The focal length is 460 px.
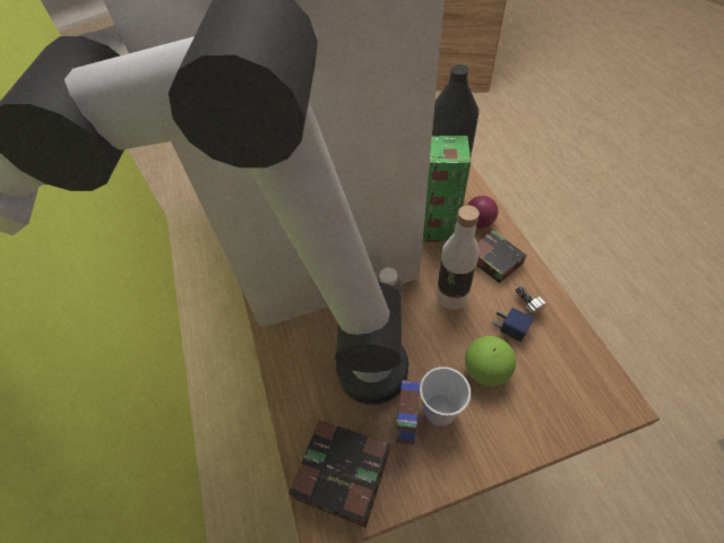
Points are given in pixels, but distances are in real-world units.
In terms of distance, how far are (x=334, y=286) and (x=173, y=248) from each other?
1.50 m

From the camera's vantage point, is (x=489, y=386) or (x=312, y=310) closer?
(x=489, y=386)

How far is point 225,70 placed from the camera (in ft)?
0.95

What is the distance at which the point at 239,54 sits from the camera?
28.4cm

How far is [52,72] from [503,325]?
27.63 inches

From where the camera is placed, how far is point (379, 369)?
25.97 inches

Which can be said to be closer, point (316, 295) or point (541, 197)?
point (316, 295)

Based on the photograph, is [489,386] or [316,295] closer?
[489,386]

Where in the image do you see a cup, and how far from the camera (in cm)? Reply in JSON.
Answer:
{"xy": [444, 395], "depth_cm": 75.1}

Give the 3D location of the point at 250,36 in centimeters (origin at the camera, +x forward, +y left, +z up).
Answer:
(29.9, 7.3, 15.3)

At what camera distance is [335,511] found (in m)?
0.62

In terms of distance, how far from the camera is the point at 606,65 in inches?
94.92

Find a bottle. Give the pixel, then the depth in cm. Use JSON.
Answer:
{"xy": [458, 261], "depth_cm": 73.6}

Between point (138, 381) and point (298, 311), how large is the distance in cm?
51.9

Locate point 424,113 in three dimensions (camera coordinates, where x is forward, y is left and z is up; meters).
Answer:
(0.588, -0.081, 0.203)

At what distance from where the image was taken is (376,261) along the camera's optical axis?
806 millimetres

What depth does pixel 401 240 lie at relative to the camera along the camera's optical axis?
0.78 m

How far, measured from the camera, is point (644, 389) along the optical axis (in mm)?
1395

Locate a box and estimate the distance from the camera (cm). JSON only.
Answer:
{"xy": [341, 473], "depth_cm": 65.3}

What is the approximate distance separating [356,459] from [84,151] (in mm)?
519
